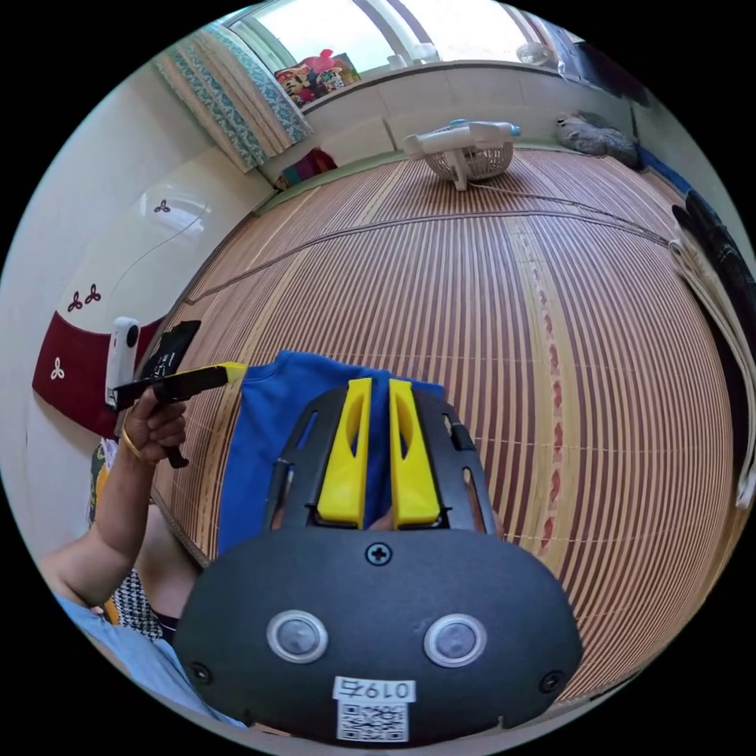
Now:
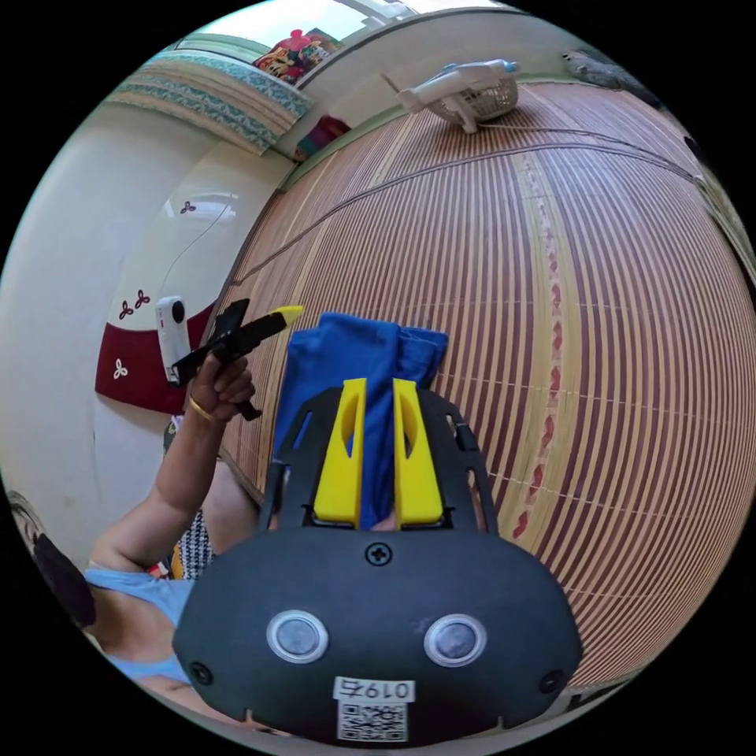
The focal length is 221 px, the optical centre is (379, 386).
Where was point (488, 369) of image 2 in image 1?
[493, 428]
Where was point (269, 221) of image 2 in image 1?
[236, 244]
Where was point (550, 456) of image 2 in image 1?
[558, 508]
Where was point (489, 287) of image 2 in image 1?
[488, 344]
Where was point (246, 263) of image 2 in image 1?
[204, 282]
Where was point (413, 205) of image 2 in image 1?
[403, 251]
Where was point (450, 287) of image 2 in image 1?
[447, 340]
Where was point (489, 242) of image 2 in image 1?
[486, 299]
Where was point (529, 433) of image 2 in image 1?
[537, 489]
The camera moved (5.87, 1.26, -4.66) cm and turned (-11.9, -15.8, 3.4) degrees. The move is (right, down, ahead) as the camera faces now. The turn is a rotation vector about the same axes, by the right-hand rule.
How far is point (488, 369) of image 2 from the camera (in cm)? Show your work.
Match in image 1: (493, 428)
Lens distortion: too large to triangulate
Depth ~ 22.6 cm
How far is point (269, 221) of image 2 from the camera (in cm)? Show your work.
Match in image 1: (236, 244)
Lens distortion: too large to triangulate
Depth ~ 112.3 cm
